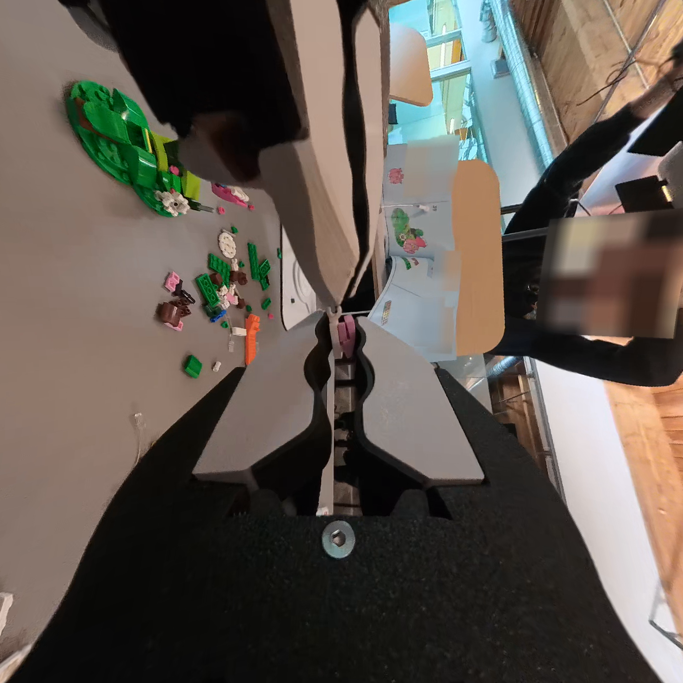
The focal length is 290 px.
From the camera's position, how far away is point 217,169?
3.73 inches

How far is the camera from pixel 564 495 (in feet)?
10.36

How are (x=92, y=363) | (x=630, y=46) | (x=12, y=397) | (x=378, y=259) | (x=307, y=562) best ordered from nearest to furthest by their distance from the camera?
(x=307, y=562), (x=12, y=397), (x=92, y=363), (x=378, y=259), (x=630, y=46)

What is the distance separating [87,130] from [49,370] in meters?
0.16

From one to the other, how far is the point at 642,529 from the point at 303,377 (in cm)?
453.7

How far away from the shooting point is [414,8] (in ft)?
15.61

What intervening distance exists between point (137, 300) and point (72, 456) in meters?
0.11

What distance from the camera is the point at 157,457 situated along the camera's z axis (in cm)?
6.6

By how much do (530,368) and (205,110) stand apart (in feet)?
14.36

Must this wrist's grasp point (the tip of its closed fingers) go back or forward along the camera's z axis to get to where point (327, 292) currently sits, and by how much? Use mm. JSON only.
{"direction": "back", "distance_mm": 39}

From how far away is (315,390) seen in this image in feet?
0.28

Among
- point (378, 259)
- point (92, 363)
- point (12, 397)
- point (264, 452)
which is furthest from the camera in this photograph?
point (378, 259)

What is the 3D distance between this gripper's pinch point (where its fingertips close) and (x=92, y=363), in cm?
17.0

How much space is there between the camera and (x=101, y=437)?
0.617ft

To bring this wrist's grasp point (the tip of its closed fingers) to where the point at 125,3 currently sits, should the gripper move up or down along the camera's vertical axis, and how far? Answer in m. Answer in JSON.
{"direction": "up", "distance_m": 0.060}

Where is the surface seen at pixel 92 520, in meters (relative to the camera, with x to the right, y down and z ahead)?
(-0.156, 0.112, 0.179)

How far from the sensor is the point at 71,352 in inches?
6.91

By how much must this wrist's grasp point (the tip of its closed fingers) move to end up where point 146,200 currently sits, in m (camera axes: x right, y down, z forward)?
(-0.158, -0.104, 0.088)

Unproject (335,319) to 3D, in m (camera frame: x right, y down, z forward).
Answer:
(-0.003, -0.009, 0.119)

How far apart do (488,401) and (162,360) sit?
13.622ft

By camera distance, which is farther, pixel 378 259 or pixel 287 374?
pixel 378 259

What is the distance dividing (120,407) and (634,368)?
105.2 centimetres

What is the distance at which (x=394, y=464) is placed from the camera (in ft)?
0.22

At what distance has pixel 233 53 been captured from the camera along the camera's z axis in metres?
0.06

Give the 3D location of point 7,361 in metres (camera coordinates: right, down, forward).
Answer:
(-0.172, 0.011, 0.148)

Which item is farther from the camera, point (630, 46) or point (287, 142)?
point (630, 46)

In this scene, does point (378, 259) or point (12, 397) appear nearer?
point (12, 397)
